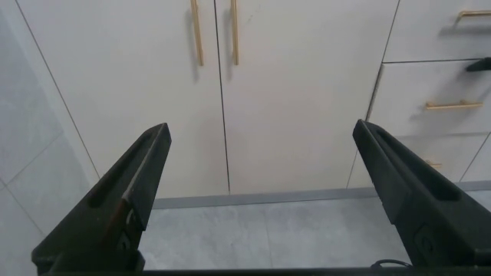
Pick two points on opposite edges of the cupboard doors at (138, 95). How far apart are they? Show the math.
True span ≈ 39.0 cm
Opposite edges: (64, 101), (220, 89)
Span in pixels = √((220 − 64)² + (101 − 89)²) = 156 px
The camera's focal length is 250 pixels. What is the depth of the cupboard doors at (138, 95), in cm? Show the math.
Depth = focal length × true span ÷ span in pixels = 250 × 39.0 ÷ 156 = 62.5 cm
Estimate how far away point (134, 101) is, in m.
0.635
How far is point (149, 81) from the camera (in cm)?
60.8
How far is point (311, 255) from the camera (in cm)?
84.5
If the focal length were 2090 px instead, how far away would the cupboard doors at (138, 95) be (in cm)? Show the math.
Depth = focal length × true span ÷ span in pixels = 2090 × 39.0 ÷ 156 = 522.5 cm
